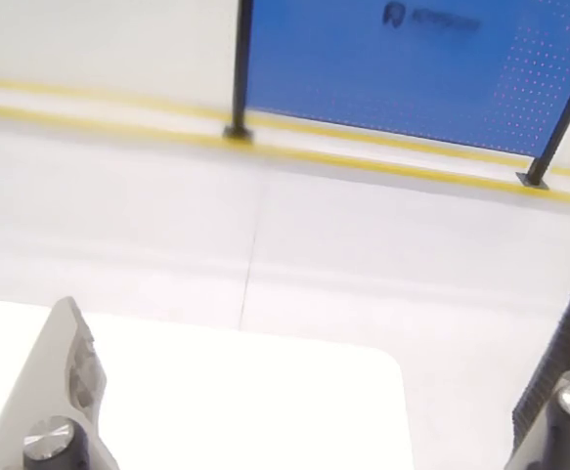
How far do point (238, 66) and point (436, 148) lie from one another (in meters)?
0.951

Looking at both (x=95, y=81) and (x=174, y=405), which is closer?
(x=174, y=405)

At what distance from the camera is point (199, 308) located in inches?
52.47

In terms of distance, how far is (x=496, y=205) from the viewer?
190.4 centimetres

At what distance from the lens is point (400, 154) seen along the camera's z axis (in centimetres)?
215.5

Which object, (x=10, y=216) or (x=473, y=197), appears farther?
(x=473, y=197)

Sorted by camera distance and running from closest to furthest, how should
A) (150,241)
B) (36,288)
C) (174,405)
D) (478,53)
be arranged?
(174,405), (36,288), (150,241), (478,53)

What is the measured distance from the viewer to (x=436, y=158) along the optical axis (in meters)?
2.166

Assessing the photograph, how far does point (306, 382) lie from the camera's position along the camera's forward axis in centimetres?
44.2

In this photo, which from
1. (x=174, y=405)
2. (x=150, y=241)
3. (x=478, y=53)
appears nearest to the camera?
(x=174, y=405)

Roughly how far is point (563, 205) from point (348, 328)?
129.6 cm

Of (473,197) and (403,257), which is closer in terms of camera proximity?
(403,257)

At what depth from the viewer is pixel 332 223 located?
1698 mm

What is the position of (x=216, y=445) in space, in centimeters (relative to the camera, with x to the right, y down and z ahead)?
(-5.9, 17.5, 38.4)

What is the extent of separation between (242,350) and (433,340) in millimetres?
975

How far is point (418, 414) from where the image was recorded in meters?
1.101

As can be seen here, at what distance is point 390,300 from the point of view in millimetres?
1420

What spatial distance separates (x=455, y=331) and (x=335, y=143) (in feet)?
3.600

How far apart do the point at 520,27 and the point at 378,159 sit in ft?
2.543

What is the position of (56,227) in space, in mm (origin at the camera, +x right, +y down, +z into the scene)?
(-729, -22, 1553)

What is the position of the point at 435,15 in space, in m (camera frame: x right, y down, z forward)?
(0.586, -0.869, 1.859)

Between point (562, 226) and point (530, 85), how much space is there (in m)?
0.632

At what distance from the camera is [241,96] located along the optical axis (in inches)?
82.31
